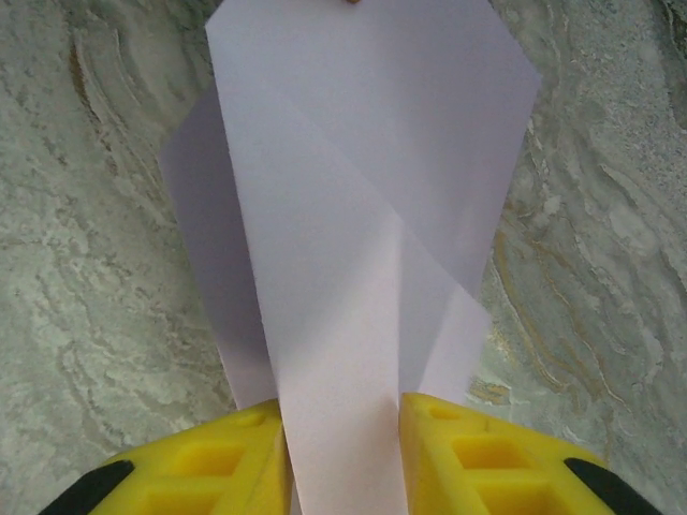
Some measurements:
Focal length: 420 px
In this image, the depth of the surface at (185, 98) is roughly 117 millimetres.
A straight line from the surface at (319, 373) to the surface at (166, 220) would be 57 millimetres long.
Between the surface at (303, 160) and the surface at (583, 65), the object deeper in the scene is the surface at (583, 65).
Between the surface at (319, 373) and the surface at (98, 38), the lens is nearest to the surface at (319, 373).
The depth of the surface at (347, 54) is 120 millimetres.
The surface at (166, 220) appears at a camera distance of 107 millimetres.
